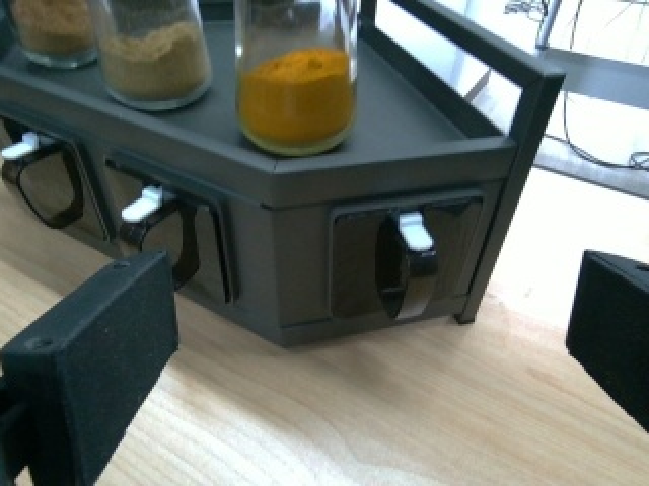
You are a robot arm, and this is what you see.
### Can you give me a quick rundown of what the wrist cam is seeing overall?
A dark angular rack with glass jars of powder on top sits on a light wood-look surface. Its front has dark drawers or compartments with black loop handles and white tabs. Black gripper fingers show at both sides, and there are cables in the background.

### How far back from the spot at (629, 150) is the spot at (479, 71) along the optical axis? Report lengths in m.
0.381 meters

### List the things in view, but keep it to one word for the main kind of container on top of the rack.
Jars

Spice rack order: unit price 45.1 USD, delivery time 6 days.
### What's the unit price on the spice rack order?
The unit price is 45.1 USD.

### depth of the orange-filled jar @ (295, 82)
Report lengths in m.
0.188 meters

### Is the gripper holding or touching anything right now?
No, the gripper is open and doesn't appear to be holding anything.

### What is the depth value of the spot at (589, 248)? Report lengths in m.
0.329 meters

